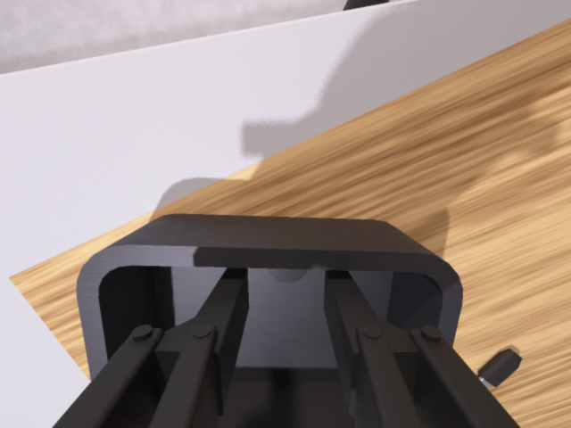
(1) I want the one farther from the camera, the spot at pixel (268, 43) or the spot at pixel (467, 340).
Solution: the spot at pixel (467, 340)
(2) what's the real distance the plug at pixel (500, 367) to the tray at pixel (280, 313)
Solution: 13 centimetres
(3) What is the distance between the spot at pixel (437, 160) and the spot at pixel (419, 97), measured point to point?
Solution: 3 centimetres
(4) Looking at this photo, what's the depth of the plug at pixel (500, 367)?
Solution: 16 centimetres
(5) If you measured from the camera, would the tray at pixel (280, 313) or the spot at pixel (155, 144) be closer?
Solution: the spot at pixel (155, 144)
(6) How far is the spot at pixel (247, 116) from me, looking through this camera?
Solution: 12 centimetres
